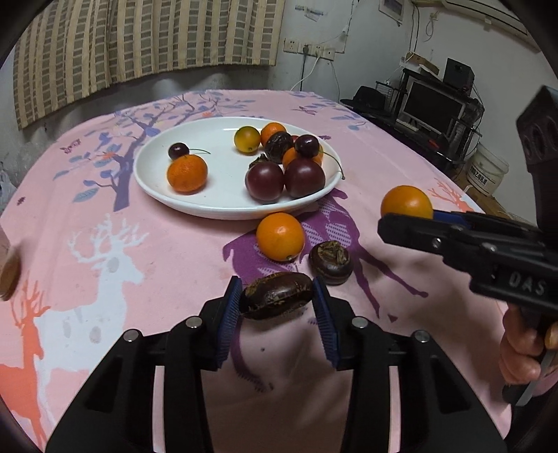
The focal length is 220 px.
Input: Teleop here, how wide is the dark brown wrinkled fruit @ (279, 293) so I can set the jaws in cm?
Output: 2.0 cm
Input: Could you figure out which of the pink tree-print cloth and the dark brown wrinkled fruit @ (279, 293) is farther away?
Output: the pink tree-print cloth
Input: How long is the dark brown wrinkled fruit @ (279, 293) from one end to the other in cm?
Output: 3.9 cm
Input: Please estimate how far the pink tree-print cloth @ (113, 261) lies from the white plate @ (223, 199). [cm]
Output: 12.6 cm
